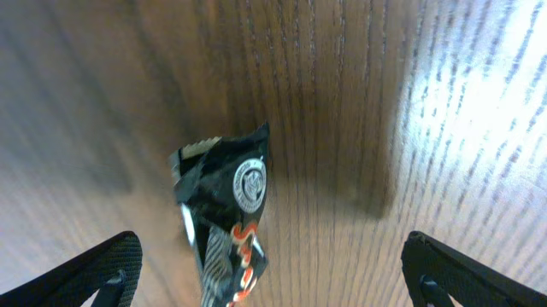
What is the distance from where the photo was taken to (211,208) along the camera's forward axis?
0.250ft

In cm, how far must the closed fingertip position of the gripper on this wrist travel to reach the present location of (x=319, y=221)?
2.6

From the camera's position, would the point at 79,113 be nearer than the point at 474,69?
No

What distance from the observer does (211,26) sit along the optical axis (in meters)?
0.075

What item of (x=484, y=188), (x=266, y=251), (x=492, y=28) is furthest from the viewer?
(x=266, y=251)

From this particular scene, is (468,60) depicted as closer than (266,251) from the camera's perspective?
Yes

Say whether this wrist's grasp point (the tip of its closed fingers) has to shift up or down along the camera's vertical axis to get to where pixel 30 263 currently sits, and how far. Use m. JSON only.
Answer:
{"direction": "down", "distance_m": 0.029}

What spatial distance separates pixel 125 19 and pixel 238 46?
0.032m

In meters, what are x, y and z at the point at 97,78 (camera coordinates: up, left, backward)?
(0.023, 0.055, -0.087)

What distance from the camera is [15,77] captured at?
0.091m

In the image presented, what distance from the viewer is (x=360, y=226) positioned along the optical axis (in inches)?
4.30

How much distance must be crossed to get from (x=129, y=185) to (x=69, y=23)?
0.198 feet

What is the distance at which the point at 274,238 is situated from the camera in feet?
0.391

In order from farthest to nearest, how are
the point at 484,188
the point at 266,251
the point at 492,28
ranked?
the point at 266,251 → the point at 484,188 → the point at 492,28

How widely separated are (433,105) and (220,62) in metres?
0.063

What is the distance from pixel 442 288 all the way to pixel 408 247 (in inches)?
0.70

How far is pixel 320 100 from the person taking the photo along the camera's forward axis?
8.2 centimetres

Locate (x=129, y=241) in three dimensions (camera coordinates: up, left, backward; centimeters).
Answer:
(-3.0, 4.7, -9.1)

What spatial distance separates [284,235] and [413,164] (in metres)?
0.058

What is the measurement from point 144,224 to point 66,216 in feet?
0.129

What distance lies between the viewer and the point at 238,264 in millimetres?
87

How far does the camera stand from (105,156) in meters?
0.105

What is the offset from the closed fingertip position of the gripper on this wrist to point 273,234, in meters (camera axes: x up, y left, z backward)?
(0.000, -0.001, -0.023)

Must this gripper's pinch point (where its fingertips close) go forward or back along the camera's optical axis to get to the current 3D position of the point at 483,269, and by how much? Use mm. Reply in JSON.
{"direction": "back", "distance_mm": 32}

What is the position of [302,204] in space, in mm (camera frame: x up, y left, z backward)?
(-20, -12, -106)

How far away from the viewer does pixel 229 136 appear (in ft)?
0.305
